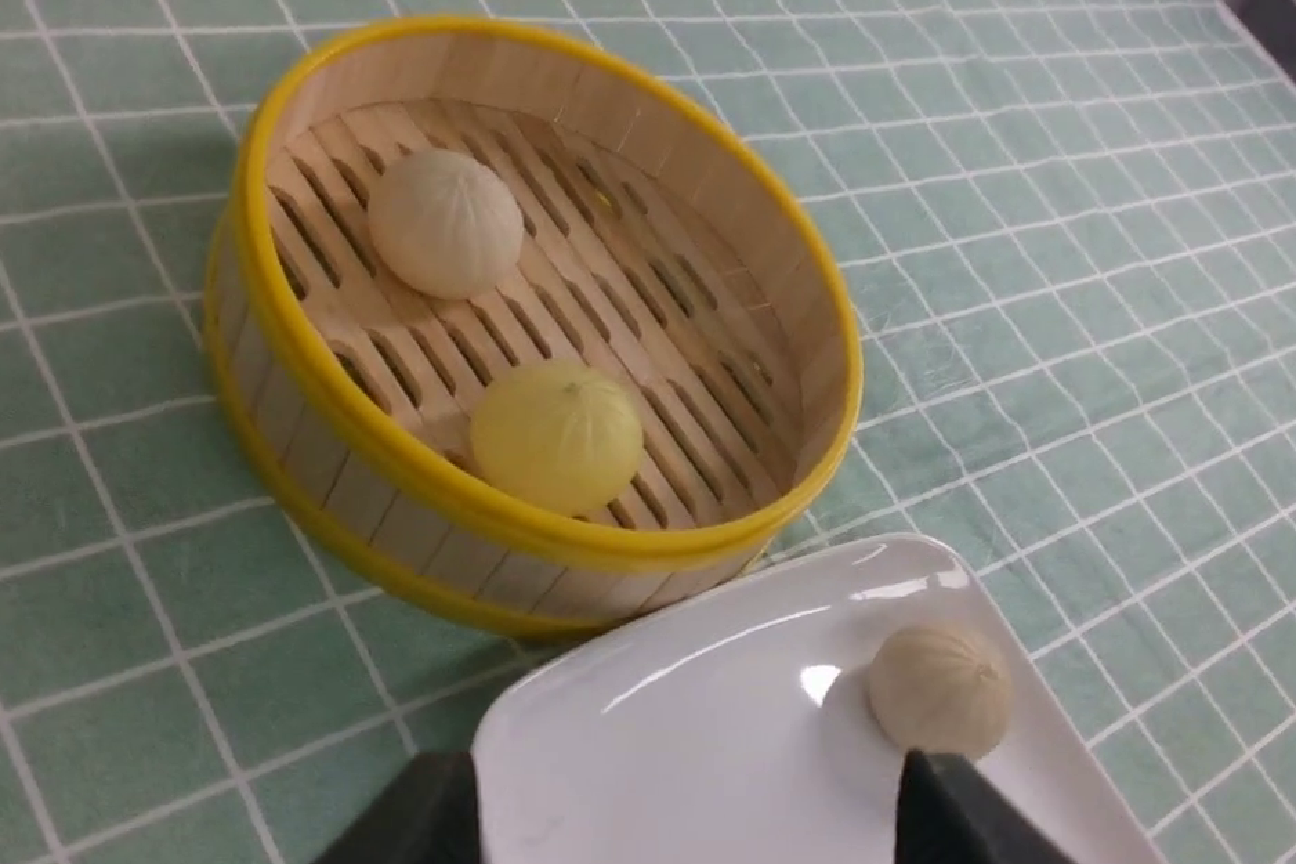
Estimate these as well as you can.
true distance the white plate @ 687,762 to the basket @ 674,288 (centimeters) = 19.1
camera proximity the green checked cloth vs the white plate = green checked cloth
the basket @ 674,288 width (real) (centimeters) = 20.7
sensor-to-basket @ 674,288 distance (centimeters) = 49.4
